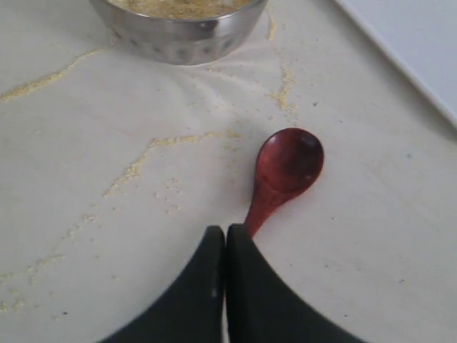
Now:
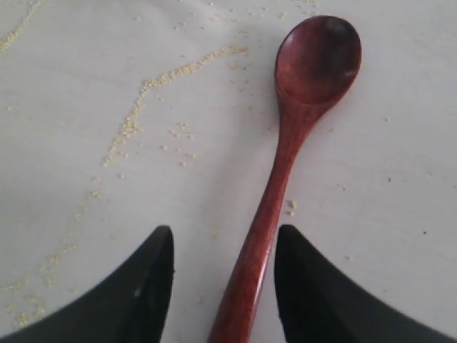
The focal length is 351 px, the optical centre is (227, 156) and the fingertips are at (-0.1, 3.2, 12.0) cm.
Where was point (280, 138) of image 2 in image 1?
[249, 211]
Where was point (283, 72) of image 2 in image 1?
[262, 162]
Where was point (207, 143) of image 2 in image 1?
[192, 200]
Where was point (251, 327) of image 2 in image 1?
out of view
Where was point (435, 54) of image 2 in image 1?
[380, 179]
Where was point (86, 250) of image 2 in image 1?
[70, 262]
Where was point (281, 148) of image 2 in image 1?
[249, 219]
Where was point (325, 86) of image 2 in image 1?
[292, 181]
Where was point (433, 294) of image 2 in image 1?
out of view
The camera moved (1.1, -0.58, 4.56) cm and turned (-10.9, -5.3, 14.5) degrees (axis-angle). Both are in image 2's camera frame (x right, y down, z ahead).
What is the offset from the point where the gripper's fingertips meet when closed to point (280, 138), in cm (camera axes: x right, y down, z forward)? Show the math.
Same point in image 1: (249, 211)
Lens distortion: small
Corrected for the turn = (249, 211) rotated by (10.9, 5.3, -14.5) degrees = (286, 133)
Shift in x = 286 − 280 = 6 px, too small to triangulate
Depth ≈ 17.3 cm
Right of the camera = (x − centre x) × depth / focal length = (280 − 227) × 17.3 / 351 = 2.6 cm
Down from the camera = (y − centre y) × depth / focal length = (138 − 156) × 17.3 / 351 = -0.9 cm
From the fingertips = (right, down, depth) − fingertips = (2.6, -0.9, 17.3) − (-0.1, 3.2, 12.0) = (2.7, -4.1, 5.3) cm
If I closed now, would that point be between the fingertips? no
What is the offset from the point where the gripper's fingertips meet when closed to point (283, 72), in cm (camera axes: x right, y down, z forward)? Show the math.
Same point in image 1: (262, 162)
Lens distortion: small
Corrected for the turn = (262, 162) rotated by (10.9, 5.3, -14.5) degrees = (288, 81)
Shift in y = 81 − 72 = 9 px, too small to triangulate
Depth ≈ 18.6 cm
Right of the camera = (x − centre x) × depth / focal length = (283 − 227) × 18.6 / 351 = 3.0 cm
Down from the camera = (y − centre y) × depth / focal length = (72 − 156) × 18.6 / 351 = -4.5 cm
From the fingertips = (right, down, depth) − fingertips = (3.0, -4.5, 18.6) − (-0.1, 3.2, 12.0) = (3.1, -7.7, 6.6) cm
If I closed now, would that point be between the fingertips? no
